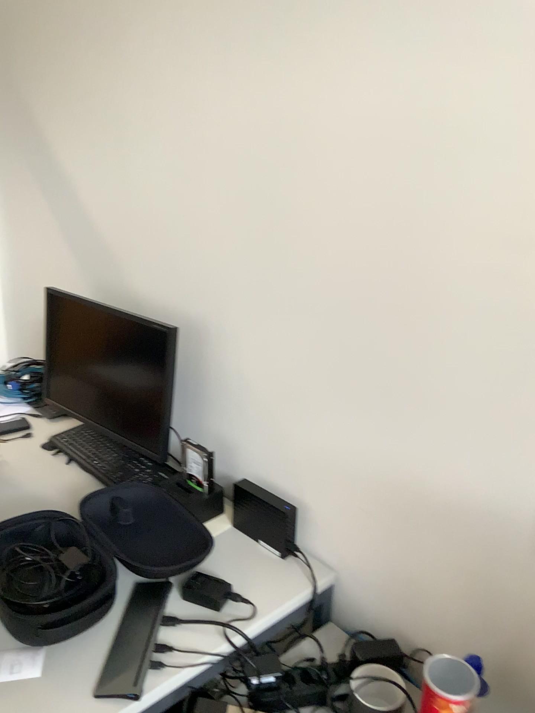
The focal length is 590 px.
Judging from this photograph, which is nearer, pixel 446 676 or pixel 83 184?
pixel 446 676

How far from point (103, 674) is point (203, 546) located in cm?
36

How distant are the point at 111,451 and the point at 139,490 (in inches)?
11.5

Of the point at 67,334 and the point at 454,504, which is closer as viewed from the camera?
the point at 454,504

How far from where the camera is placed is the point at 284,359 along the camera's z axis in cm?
132

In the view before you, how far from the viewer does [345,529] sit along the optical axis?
4.15ft

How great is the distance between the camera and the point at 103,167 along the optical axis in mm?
1750

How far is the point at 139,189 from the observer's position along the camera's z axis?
1.63 meters

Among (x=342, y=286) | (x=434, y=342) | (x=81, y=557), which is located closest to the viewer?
(x=434, y=342)

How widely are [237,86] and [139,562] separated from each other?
1041 mm

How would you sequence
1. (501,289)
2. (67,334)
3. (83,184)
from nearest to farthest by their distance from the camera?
1. (501,289)
2. (67,334)
3. (83,184)

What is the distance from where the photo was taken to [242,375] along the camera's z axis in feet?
4.72

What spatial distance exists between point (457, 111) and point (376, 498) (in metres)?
0.72

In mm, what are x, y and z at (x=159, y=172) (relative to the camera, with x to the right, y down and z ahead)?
(-281, -460, 1544)

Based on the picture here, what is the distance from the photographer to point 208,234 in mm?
1436

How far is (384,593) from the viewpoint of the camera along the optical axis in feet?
4.00

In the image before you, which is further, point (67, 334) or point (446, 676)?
point (67, 334)

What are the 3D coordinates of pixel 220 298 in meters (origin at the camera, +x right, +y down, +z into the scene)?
(-0.11, -0.12, 1.45)

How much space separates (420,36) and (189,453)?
41.7 inches

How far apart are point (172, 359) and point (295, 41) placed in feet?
2.82

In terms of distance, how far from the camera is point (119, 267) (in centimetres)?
179

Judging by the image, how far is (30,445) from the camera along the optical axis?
1777mm

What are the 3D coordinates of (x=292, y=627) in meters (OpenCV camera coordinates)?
(0.07, 0.71, 1.52)
